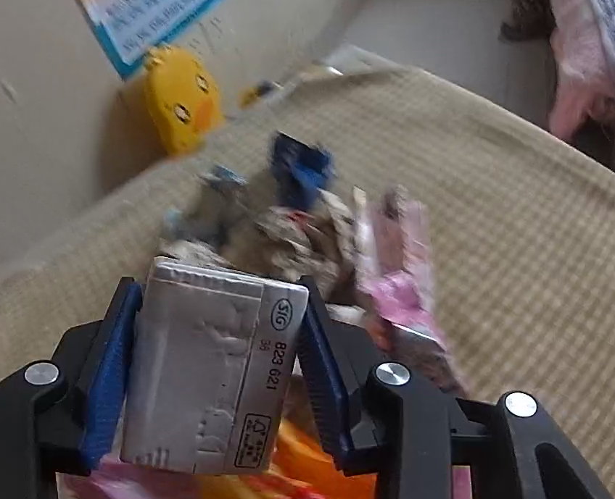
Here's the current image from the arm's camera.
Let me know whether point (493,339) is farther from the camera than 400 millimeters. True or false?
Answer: False.
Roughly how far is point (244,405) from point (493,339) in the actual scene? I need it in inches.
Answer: 8.9 inches.
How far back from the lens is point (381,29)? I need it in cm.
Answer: 141.6 centimeters.
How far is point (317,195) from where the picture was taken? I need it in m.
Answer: 0.310 meters.
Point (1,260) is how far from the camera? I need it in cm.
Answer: 60.0 centimeters.
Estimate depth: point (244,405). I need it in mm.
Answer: 99 millimeters.
